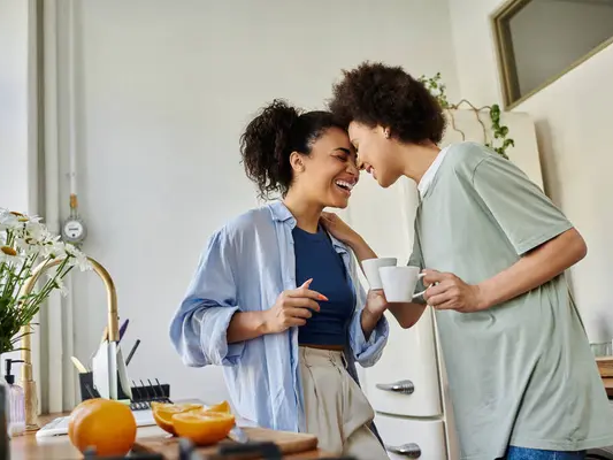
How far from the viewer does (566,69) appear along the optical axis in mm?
2762

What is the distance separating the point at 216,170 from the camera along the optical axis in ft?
9.91

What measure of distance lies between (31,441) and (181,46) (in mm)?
2192

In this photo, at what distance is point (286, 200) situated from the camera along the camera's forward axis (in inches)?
65.9

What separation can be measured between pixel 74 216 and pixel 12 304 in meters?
1.53

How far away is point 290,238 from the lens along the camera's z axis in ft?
5.01

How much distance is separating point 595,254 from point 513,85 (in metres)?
0.96

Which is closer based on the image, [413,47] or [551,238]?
[551,238]

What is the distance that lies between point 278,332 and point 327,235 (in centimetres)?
38

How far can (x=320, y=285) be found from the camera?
1.52 metres

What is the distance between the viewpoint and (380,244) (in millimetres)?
2570

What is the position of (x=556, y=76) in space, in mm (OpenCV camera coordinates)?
(1063, -654, 2829)

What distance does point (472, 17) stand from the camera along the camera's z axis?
3.40 metres

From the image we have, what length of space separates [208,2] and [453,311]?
93.0 inches

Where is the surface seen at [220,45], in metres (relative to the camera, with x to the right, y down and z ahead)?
(-0.41, -0.87, 3.17)

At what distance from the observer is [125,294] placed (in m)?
2.78

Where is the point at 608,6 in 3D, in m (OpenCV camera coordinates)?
(1.18, -0.87, 2.59)

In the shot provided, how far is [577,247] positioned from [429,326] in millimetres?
1139

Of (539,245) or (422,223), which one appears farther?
(422,223)

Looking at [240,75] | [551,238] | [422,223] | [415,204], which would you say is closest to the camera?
[551,238]

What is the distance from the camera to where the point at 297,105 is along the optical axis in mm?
3216

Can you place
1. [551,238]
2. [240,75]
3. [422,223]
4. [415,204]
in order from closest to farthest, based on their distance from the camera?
1. [551,238]
2. [422,223]
3. [415,204]
4. [240,75]
